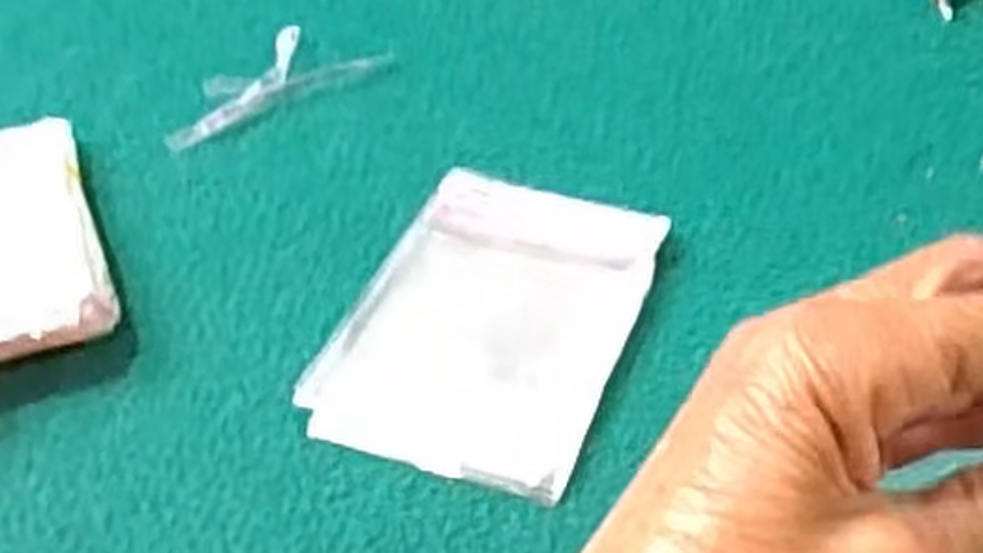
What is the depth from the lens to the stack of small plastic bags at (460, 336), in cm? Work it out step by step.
Edges: (521, 185), (430, 475)
True span across the line of sight ≈ 8.5 cm
Span in the image = √((521 - 430)² + (475 - 185)²) = 304 px
Focal length ≈ 1370 px
Depth = focal length · true span / span in the image = 1370 · 8.5 / 304 = 38.3 cm
